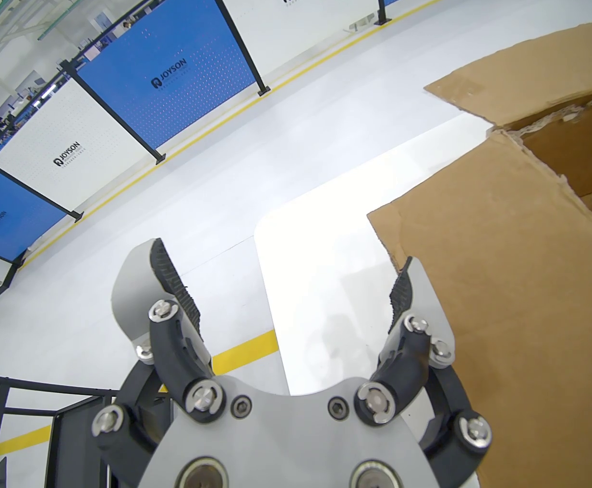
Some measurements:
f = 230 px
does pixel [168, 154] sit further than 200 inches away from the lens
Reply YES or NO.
NO.
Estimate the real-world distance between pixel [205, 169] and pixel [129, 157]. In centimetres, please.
Around 122.8 centimetres.
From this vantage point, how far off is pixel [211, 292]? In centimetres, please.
Around 125.2 centimetres.
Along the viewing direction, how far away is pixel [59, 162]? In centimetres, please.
Around 227.5 centimetres.
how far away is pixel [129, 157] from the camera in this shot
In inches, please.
Around 97.9 inches.
